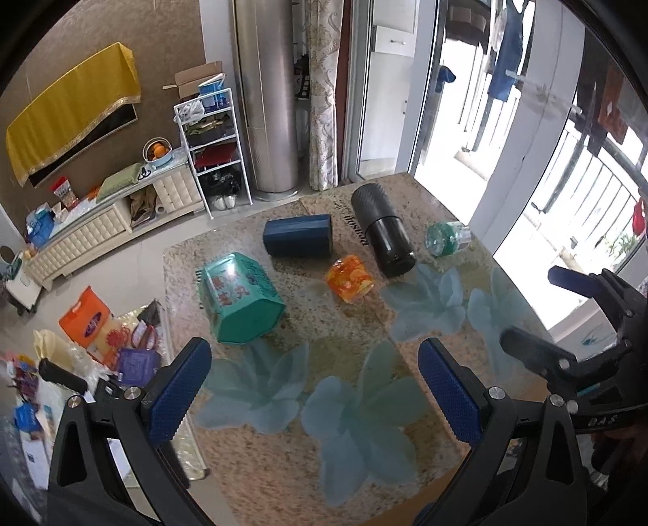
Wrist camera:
Which one is deeper in the image, the spot at pixel <124, 338> or the small green bottle @ <448, 239>? Tell me briefly.
Probably the spot at pixel <124, 338>.
What's the distance to the granite table @ <284, 465> from the camera position? A rough figure will do. Tell me briefly.
Roughly 25 cm.
How far is the tall black flask @ <383, 235> from me, looking through this camera? A rough figure will do. Tell me briefly.
Roughly 40 cm from the viewpoint.
How far does the dark blue cup @ <298, 241> lie from the point of view of this shot? A rough figure will do. Tell me briefly.
That's 41 cm.
Give the depth of the spot at pixel <455, 440> relative to the camera. A rough figure will do. Tell me briefly.
Somewhere near 26 cm.
Looking at this photo, is the spot at pixel <522, 312> or the green hexagonal tin @ <239, 297> farther from where the picture was taken? Tell me briefly.
That's the spot at pixel <522, 312>.
The spot at pixel <414, 216> is how far from the camera? A rough figure will do. Tell me briefly.
Close to 52 cm.
